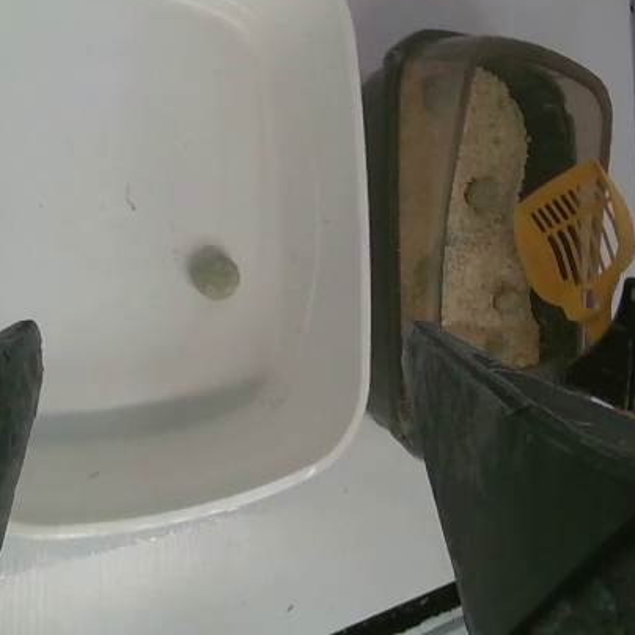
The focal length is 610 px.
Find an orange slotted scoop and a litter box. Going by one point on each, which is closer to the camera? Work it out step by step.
Orange slotted scoop: pixel (576, 238), depth ≈ 50.6 cm
Litter box: pixel (139, 84), depth ≈ 41.9 cm
Compare the depths: 41.9 < 50.6
Closer to the camera: litter box
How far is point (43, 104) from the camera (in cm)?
38.4
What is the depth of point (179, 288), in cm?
42.8
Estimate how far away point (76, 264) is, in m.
0.390
